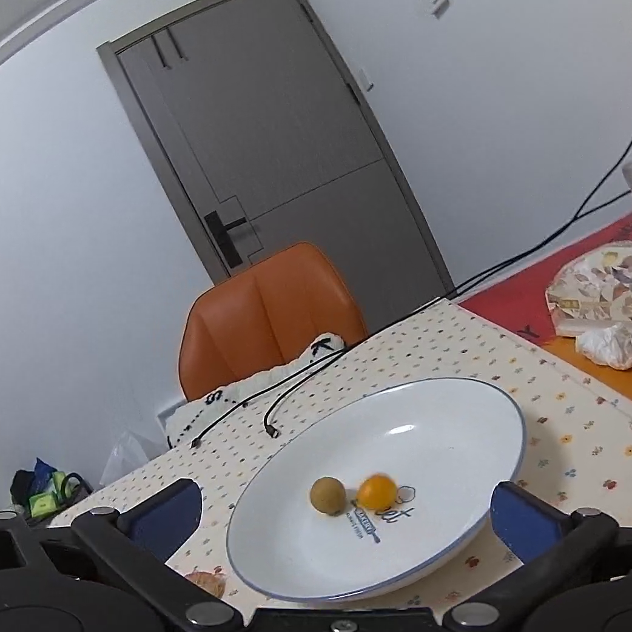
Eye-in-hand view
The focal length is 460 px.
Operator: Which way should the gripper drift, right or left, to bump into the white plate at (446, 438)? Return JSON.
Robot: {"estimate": "right"}
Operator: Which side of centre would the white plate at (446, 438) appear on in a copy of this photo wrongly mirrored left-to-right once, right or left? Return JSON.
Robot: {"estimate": "left"}
